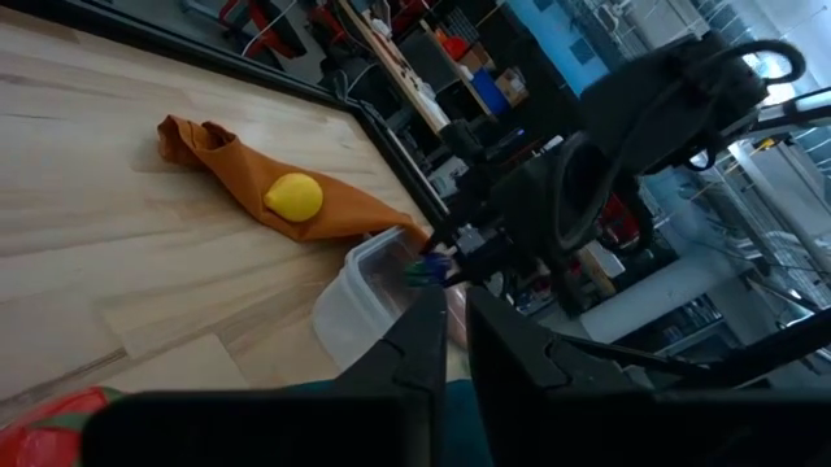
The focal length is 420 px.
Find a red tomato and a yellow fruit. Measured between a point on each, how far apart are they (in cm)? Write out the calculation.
Red tomato: at (42, 439), depth ≈ 13.0 cm
Yellow fruit: at (292, 199), depth ≈ 36.5 cm
Difference in the image plane ≈ 9.7 cm
Depth difference = 36.5 - 13.0 = 23.5 cm
Total distance = sqrt(difference in the image plane^2 + depth difference^2) = sqrt(9.7^2 + 23.5^2) = 25.4 cm
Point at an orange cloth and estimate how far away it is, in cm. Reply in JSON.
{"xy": [198, 147], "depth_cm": 30.0}
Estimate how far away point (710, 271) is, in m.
4.409
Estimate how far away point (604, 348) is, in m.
0.720
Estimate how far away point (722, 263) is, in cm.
436.3
